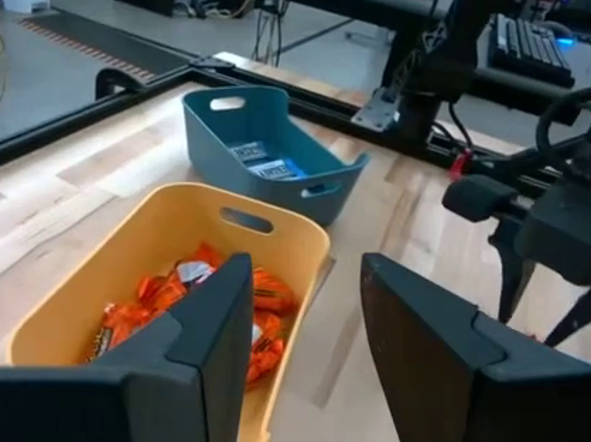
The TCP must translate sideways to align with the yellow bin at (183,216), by 0.081 m left.
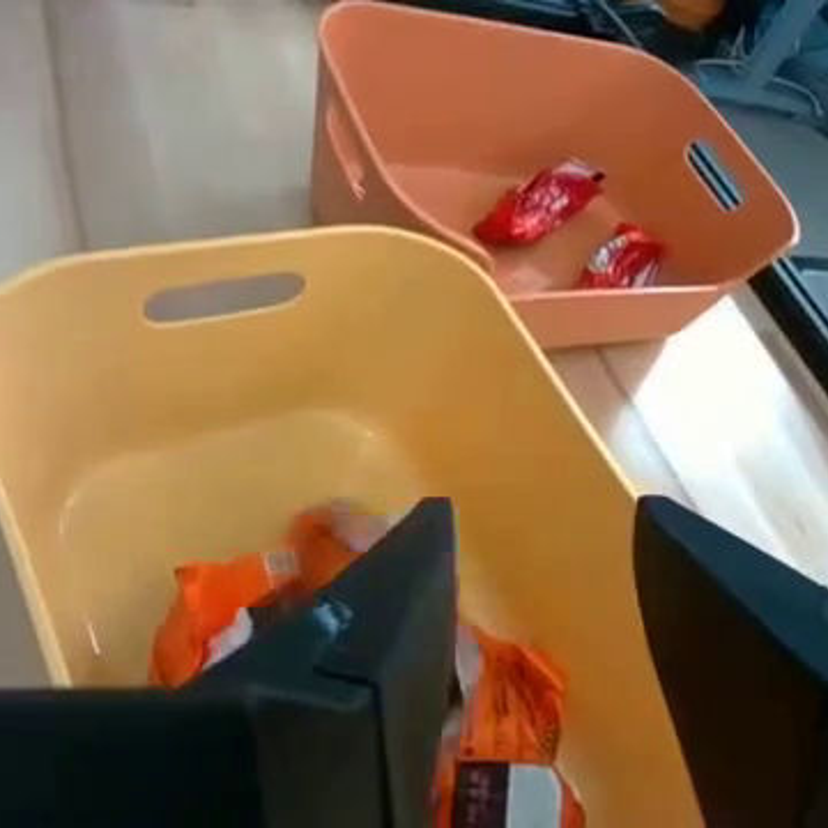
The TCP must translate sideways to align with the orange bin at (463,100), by 0.025 m left.
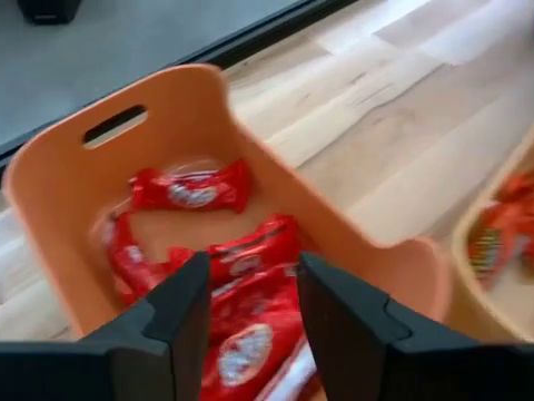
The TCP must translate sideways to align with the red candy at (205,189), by 0.022 m left.
